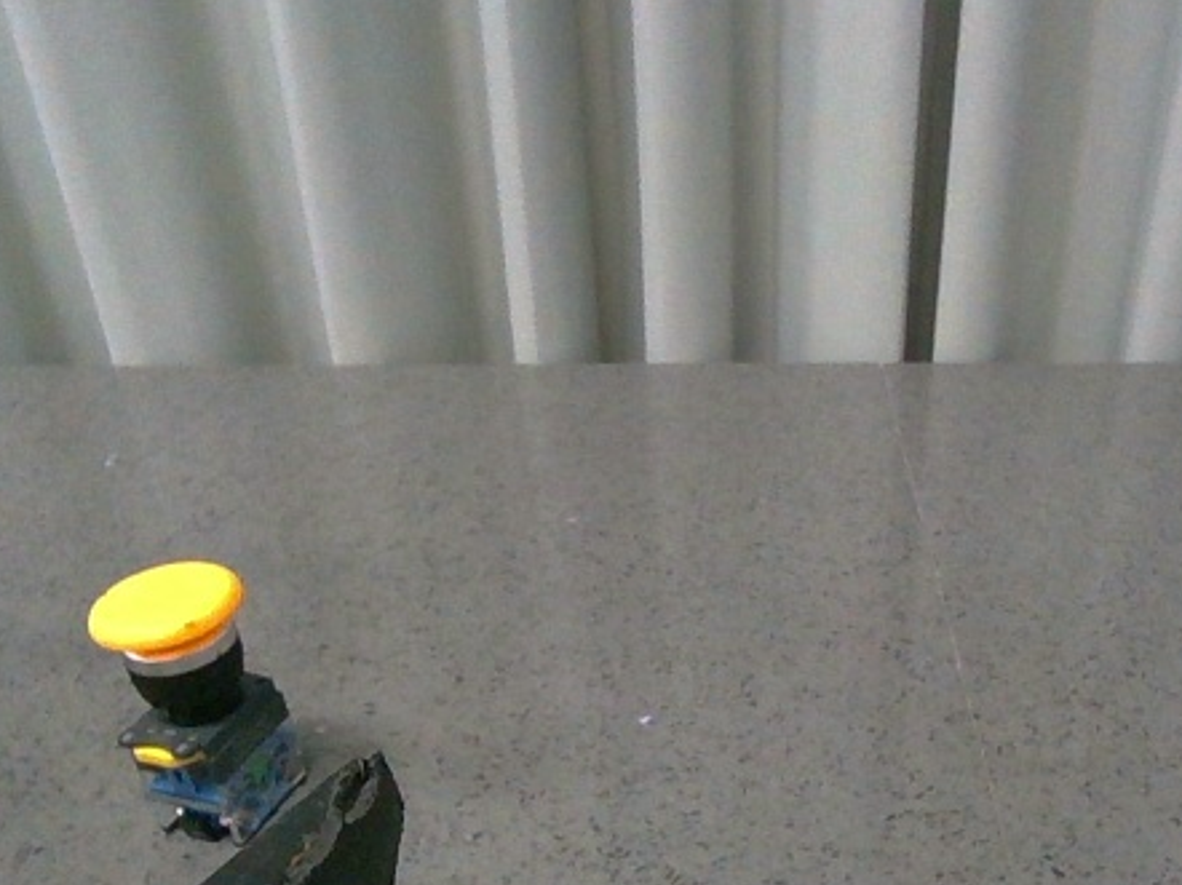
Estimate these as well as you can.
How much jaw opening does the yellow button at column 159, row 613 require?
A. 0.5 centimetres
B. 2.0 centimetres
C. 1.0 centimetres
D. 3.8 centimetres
D.
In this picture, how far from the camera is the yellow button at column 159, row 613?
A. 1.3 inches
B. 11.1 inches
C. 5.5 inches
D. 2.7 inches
B.
